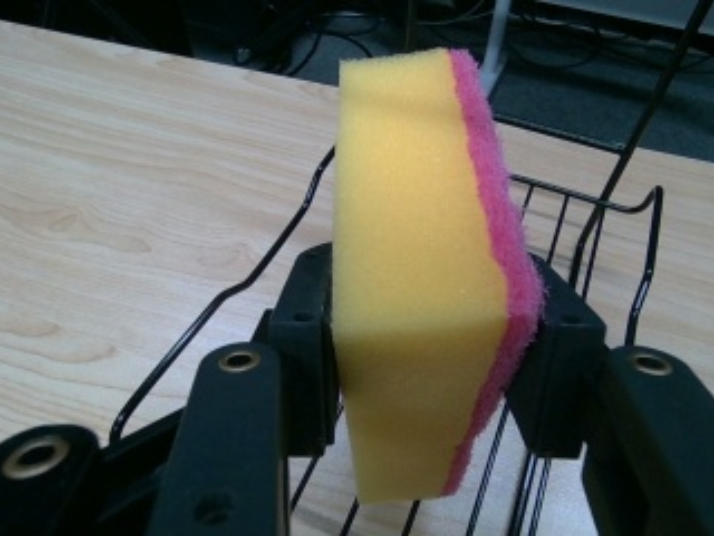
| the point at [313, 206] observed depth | 28.2 cm |
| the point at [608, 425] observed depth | 6.8 cm |
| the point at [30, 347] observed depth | 23.0 cm |
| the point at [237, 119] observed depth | 33.7 cm |
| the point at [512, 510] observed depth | 18.0 cm |
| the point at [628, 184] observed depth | 28.7 cm |
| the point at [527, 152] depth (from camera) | 30.6 cm |
